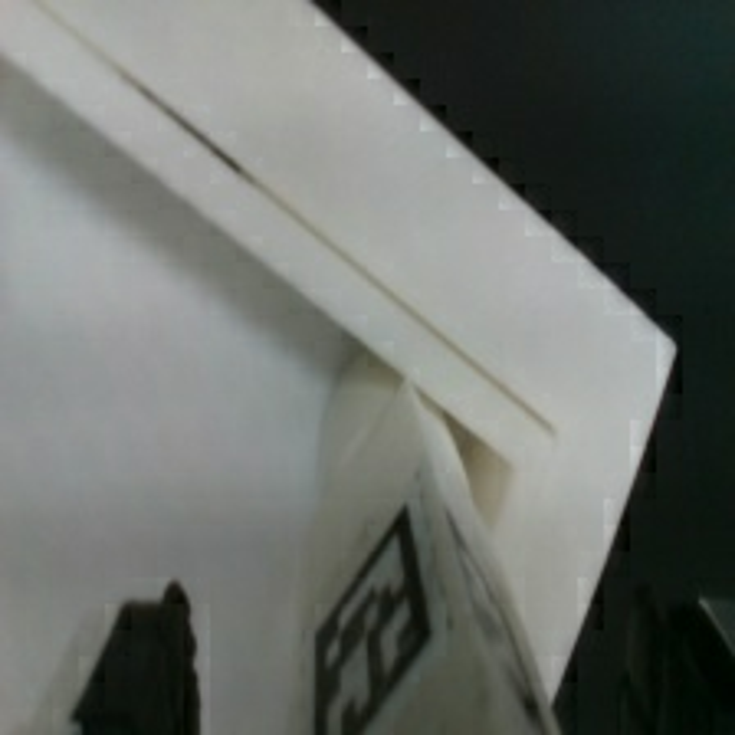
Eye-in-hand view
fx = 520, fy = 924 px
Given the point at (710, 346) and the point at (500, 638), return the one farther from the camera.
The point at (710, 346).
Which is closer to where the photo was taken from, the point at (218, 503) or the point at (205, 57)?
The point at (205, 57).
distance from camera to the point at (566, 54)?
About 128mm.
